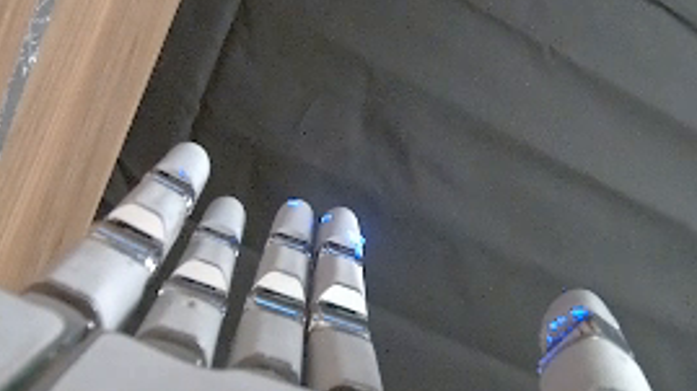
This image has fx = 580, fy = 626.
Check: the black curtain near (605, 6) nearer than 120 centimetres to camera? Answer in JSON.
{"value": true}

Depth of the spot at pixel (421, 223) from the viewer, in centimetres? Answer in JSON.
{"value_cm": 58.9}

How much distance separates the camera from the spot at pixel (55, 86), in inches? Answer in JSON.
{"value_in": 13.6}

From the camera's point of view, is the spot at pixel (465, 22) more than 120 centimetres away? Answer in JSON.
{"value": false}

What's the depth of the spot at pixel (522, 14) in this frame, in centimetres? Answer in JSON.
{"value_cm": 57.1}

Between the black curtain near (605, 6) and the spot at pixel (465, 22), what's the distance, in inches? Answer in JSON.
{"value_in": 5.5}

